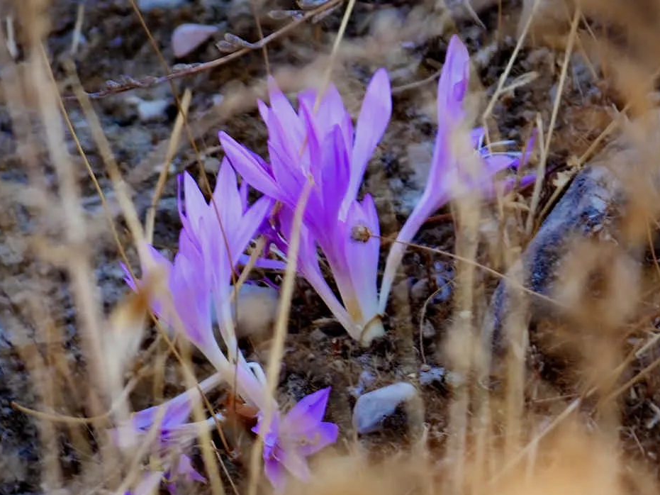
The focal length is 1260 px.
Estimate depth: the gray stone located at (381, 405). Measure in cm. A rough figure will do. 38cm
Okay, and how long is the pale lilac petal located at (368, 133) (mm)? 48mm
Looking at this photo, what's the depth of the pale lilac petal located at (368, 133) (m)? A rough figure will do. 0.39m
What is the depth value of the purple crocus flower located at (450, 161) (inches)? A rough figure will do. 15in
